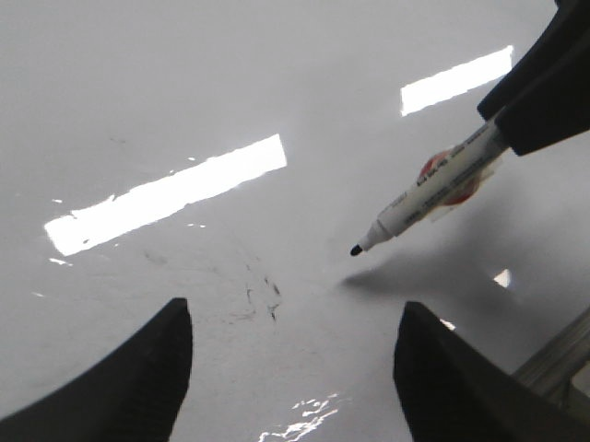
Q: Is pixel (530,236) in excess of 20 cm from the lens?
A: yes
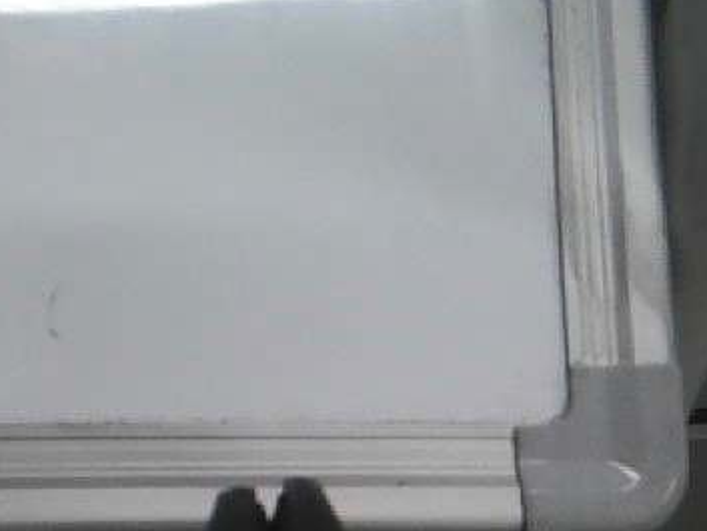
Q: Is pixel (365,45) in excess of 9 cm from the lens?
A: yes
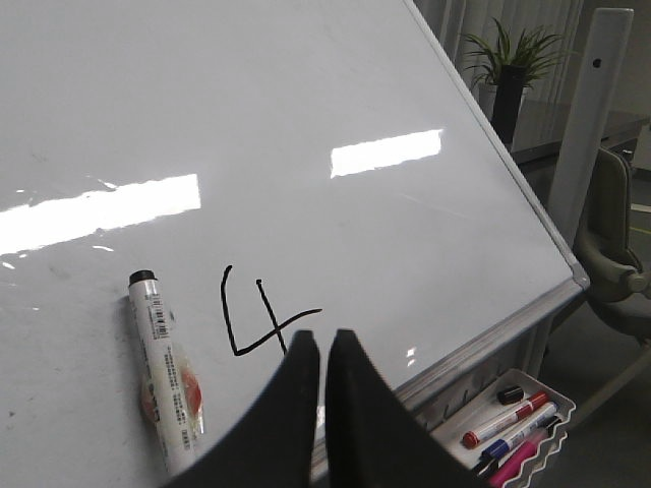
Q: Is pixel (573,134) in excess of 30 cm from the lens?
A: yes
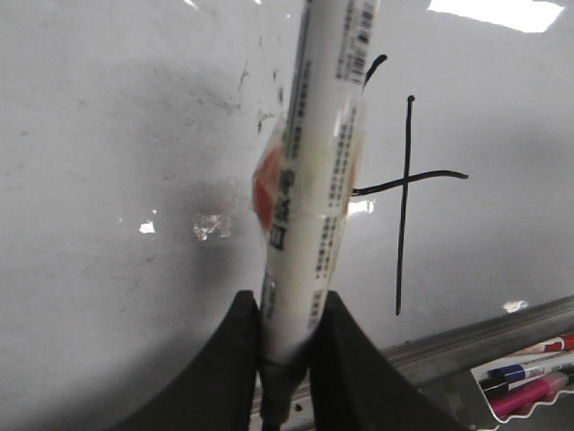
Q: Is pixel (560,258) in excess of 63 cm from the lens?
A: no
